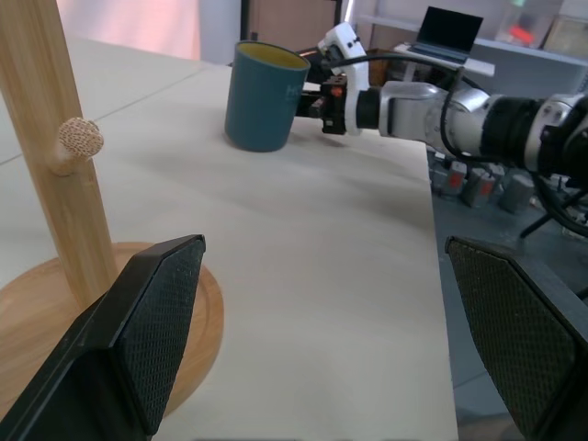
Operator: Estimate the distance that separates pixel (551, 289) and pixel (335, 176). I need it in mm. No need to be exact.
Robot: 328 millimetres
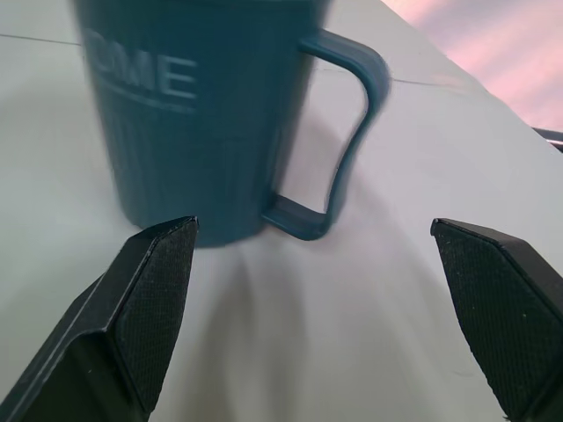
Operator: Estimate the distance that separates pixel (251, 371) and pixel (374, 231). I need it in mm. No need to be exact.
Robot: 88 millimetres
